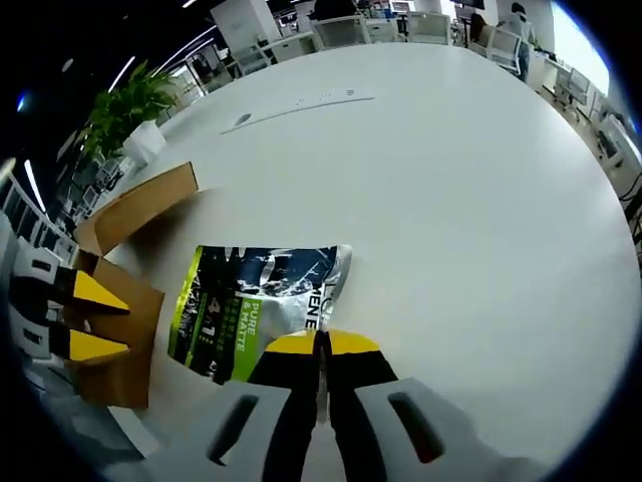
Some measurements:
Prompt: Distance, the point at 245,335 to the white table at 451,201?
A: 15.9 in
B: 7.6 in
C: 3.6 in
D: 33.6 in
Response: B

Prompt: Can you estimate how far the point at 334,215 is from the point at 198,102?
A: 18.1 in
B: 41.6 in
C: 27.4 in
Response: B

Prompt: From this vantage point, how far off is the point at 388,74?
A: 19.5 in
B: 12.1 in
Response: B

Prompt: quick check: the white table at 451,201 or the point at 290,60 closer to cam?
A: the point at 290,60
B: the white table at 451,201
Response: B

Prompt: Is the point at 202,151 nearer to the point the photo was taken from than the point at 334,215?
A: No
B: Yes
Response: A

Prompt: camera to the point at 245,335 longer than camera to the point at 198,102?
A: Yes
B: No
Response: B

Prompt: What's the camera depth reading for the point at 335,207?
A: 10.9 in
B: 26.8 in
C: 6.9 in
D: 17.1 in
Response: C

